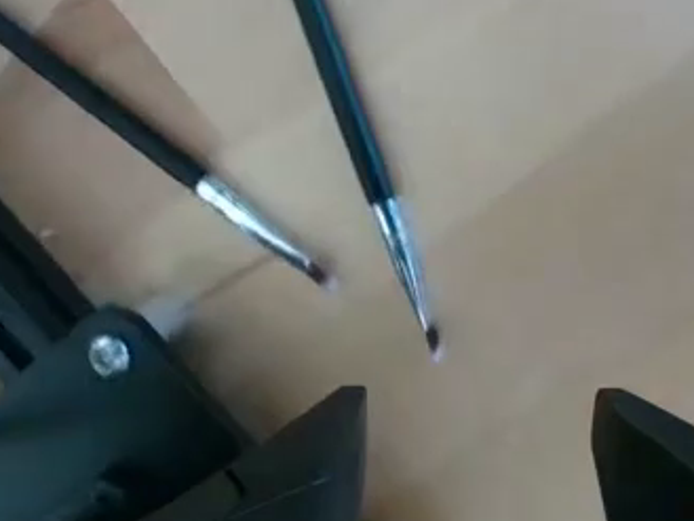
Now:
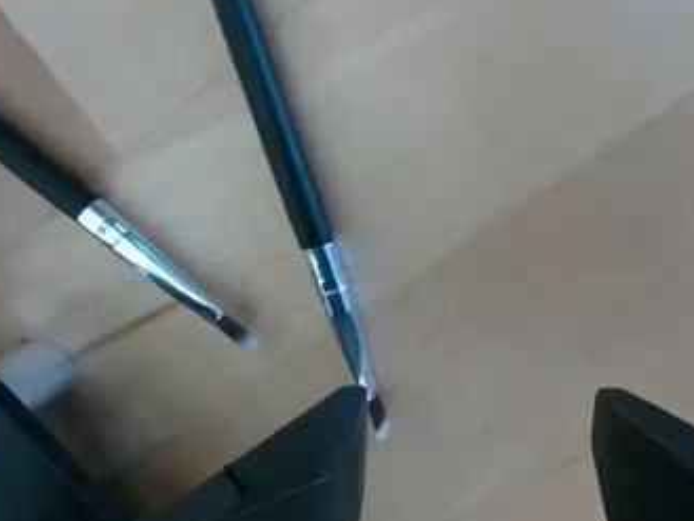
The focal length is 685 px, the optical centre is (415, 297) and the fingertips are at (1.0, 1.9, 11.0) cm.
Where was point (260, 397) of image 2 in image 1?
[341, 329]
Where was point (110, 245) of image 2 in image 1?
[221, 210]
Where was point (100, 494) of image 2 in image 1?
[222, 409]
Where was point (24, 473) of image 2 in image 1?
[161, 392]
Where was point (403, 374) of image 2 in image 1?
[453, 307]
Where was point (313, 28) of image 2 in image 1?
[375, 34]
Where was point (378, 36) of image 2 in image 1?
[426, 37]
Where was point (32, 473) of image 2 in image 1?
[167, 392]
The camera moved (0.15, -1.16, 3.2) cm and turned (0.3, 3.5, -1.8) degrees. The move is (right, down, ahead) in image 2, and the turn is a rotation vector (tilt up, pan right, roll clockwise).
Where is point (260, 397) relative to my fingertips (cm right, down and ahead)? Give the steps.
Same point in image 1: (341, 329)
Lens distortion: small
With the camera's turn undone = (341, 329) rotated by (-0.3, -3.5, 1.8) degrees = (297, 330)
Shift in y = 330 − 397 = -67 px
Pixels from centre = 330 − 297 = 33 px
Depth = (focal length × move down − pixels from centre × move ahead) / shift = (685 × (-1.16) − 33 × 3.2) / (-67) = (-794.6 − 105.6) / (-67) = -900.2 / (-67) = 13.4 cm
Right of the camera = (x − centre x) × depth / focal length = (260 − 415) × 13.4 / 685 = -3.0 cm
Down from the camera = (y − centre y) × depth / focal length = (397 − 297) × 13.4 / 685 = 2.0 cm
From the fingertips = (right, down, depth) − fingertips = (-3.0, 2.0, 13.4) − (1.0, 1.9, 11.0) = (-4.0, 0.1, 2.4) cm
Between the fingers? no
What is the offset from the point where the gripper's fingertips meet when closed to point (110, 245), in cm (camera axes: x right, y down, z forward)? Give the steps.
Same point in image 1: (221, 210)
Lens distortion: small
With the camera's turn undone = (221, 210) rotated by (-0.3, -3.5, 1.8) degrees = (178, 205)
Shift in x = 178 − 110 = 68 px
Pixels from centre = 178 − 415 = -237 px
Depth = (focal length × move right − pixels from centre × move ahead) / shift = (685 × 0.15 − (-237) × 3.2) / 68 = (102.75 − (-758.4)) / 68 = 861.15 / 68 = 12.7 cm
Right of the camera = (x − centre x) × depth / focal length = (110 − 415) × 12.7 / 685 = -5.7 cm
Down from the camera = (y − centre y) × depth / focal length = (245 − 297) × 12.7 / 685 = -1.0 cm
From the fingertips = (right, down, depth) − fingertips = (-5.7, -1.0, 12.7) − (1.0, 1.9, 11.0) = (-6.7, -2.9, 1.7) cm
Between the fingers? no
